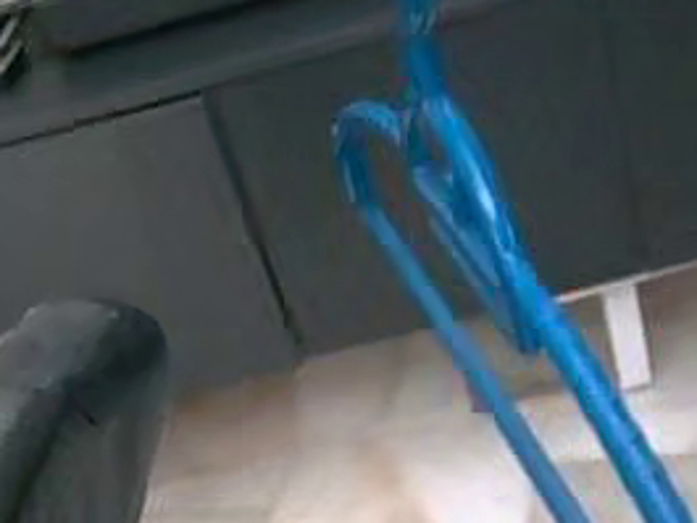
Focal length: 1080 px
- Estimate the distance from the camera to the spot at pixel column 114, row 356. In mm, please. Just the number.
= 91
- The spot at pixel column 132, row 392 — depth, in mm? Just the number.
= 92
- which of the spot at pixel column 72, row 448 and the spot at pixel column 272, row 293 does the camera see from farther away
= spot at pixel column 272, row 293
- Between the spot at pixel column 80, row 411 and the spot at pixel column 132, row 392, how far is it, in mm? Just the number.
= 12
